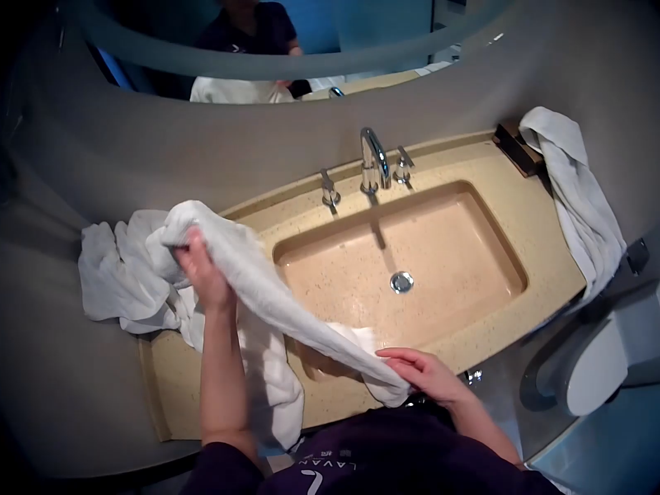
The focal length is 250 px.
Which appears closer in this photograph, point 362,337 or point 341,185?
point 362,337

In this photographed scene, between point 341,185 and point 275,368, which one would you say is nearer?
point 275,368

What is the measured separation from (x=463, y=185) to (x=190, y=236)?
0.733 meters

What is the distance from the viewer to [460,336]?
45.2 centimetres

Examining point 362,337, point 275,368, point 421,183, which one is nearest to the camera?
point 275,368

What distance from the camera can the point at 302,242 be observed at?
72.8 centimetres

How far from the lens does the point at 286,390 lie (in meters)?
0.423

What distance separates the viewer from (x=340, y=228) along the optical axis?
722 mm

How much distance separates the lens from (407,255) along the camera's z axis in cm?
67.2

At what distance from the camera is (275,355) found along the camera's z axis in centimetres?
45.3

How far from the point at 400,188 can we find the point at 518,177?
1.299ft

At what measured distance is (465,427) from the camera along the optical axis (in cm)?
25.8

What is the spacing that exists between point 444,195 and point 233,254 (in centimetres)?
65.2

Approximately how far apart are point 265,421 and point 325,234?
51.2 cm

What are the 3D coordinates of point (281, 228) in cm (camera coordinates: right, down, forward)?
(-12.5, -4.9, 64.1)

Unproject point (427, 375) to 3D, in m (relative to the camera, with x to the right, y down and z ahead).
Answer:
(0.128, 0.174, 0.292)

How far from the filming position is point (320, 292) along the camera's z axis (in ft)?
2.186

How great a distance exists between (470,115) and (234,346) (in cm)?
81.8

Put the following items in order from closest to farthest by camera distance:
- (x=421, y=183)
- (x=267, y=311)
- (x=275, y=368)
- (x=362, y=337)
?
(x=267, y=311), (x=275, y=368), (x=362, y=337), (x=421, y=183)

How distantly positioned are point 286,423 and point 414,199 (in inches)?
26.69

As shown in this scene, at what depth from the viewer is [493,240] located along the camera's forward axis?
0.631m

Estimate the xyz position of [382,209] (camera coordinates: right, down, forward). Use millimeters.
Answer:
(153, -112, 722)
